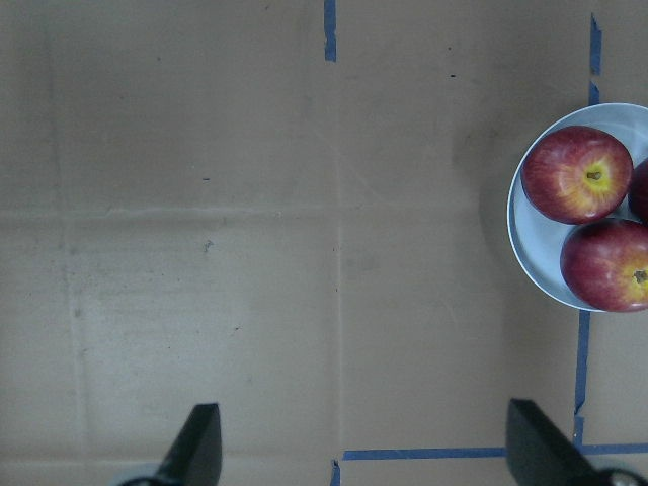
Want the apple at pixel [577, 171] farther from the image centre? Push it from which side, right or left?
left
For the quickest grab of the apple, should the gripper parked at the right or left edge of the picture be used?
right
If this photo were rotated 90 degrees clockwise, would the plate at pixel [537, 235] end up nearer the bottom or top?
bottom
